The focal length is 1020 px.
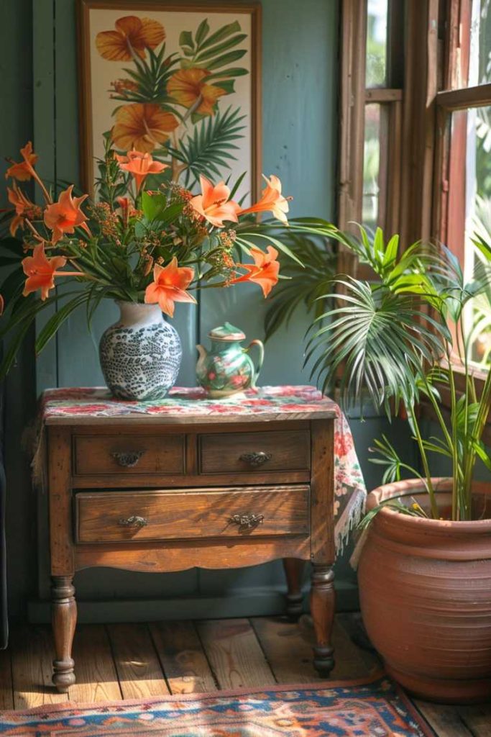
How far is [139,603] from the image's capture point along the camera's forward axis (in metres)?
3.41

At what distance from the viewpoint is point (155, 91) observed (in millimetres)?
3193

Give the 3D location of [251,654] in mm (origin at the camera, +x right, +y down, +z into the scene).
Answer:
(18, 882, 3160)

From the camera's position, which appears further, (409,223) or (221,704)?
(409,223)

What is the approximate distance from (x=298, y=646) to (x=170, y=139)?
1642 mm

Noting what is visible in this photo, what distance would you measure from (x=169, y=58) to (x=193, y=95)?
0.13 meters

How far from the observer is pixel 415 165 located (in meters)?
3.38

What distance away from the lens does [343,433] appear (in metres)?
3.04

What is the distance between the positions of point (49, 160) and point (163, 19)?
1.84 ft

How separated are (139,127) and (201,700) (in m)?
1.72

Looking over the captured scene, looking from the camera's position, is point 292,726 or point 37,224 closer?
point 292,726

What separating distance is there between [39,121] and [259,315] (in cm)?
93

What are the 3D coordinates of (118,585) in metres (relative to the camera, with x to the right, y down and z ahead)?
(-0.42, 0.72, 3.42)

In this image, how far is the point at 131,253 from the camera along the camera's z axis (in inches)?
112

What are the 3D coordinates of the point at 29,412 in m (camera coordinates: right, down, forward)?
(-0.70, 0.14, 3.32)

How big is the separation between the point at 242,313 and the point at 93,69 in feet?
2.94

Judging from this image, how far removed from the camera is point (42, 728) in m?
2.68

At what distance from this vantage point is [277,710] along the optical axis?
110 inches

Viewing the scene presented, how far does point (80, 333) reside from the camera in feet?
10.8

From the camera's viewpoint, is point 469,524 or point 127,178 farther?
point 127,178

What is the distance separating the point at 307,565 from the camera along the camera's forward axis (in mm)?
3518
